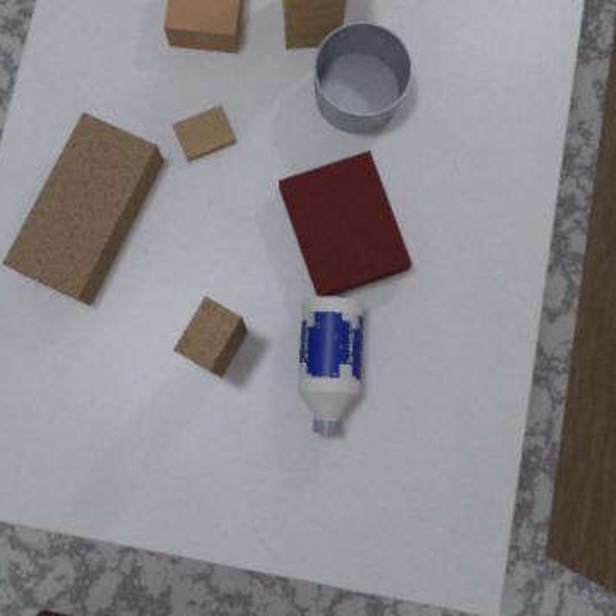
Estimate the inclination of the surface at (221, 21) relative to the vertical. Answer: about 90 deg
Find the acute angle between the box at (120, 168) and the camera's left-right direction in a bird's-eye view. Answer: about 65 deg
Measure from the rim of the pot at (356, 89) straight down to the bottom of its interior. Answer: about 2.2 inches
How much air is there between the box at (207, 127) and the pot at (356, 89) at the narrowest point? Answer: about 3.9 inches
